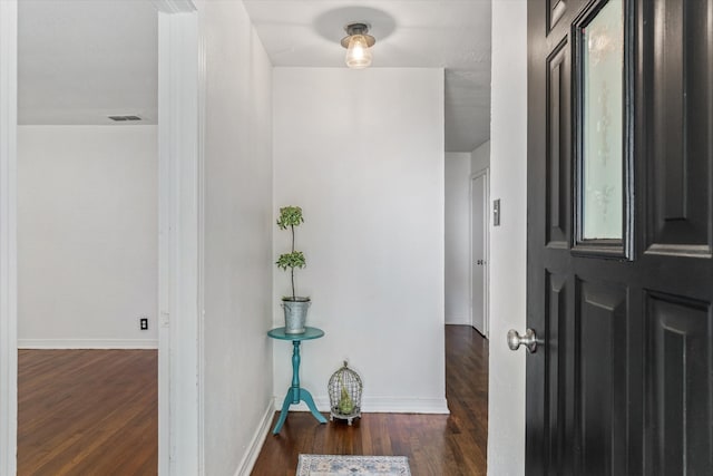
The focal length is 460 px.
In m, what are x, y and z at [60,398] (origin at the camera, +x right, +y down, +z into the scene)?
(-2.22, 1.20, 3.48)

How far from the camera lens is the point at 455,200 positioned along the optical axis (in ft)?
21.7

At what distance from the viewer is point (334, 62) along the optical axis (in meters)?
3.17

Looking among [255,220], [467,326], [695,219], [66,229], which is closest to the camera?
[695,219]

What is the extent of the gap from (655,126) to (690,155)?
9cm

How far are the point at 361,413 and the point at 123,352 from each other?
117 inches

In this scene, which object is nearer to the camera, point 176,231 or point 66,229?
point 176,231

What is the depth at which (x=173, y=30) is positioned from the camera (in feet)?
5.39

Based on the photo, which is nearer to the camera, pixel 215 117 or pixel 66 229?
pixel 215 117

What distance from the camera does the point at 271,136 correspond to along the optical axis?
321cm

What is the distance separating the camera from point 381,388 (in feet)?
10.8

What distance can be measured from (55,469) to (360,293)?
2.00 metres

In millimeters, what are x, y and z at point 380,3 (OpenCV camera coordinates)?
(123, -1201, 2381)

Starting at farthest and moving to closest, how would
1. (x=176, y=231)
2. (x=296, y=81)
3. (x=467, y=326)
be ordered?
(x=467, y=326) → (x=296, y=81) → (x=176, y=231)

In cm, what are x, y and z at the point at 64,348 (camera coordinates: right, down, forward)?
(-312, 118, 495)

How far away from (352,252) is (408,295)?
0.50 metres

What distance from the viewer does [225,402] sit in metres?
2.02

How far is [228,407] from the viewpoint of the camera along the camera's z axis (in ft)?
6.81

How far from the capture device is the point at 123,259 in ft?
16.4

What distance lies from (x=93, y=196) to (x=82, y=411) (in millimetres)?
2588

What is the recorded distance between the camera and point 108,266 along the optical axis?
499 centimetres

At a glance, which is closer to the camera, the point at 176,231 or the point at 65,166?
the point at 176,231

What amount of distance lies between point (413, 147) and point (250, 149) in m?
1.25
